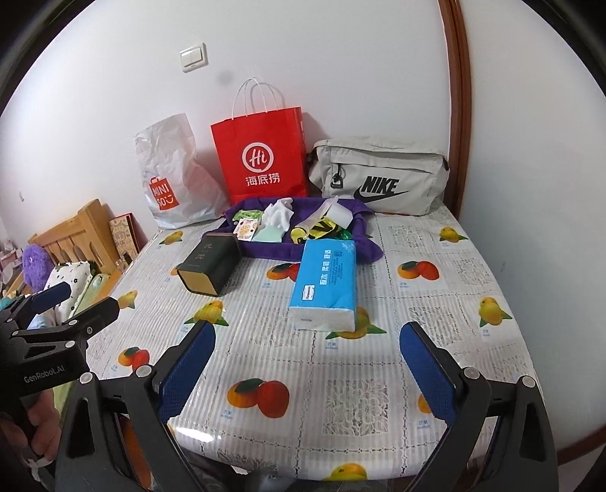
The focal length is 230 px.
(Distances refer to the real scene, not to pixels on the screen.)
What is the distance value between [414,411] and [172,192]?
69.2cm

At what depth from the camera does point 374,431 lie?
0.678 ft

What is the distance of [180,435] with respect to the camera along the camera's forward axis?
0.207 metres

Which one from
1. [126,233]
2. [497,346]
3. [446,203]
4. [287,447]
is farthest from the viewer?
[126,233]

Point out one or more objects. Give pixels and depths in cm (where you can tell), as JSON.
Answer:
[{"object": "purple cloth", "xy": [299, 250]}, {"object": "white glove", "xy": [278, 214], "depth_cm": 55.3}, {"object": "blue tissue pack", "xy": [328, 278], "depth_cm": 33.5}, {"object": "dark green tin", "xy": [210, 261], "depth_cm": 39.3}]

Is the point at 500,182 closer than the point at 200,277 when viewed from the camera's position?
No

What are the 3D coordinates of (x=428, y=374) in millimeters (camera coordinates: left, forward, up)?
(-50, 79, -48)

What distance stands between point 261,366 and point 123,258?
1.021 metres

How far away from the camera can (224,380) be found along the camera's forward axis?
27.8cm

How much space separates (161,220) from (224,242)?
0.368 m

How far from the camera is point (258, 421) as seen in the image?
0.757 ft

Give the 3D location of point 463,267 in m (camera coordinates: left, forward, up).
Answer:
(-0.314, 0.396, -0.021)

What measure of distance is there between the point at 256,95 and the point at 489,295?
0.768 metres

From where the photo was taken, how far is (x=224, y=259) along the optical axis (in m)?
0.421

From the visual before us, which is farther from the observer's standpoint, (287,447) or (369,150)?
(369,150)

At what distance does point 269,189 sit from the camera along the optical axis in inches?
24.70

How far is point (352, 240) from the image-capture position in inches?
16.03

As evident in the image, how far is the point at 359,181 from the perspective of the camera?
21.41 inches
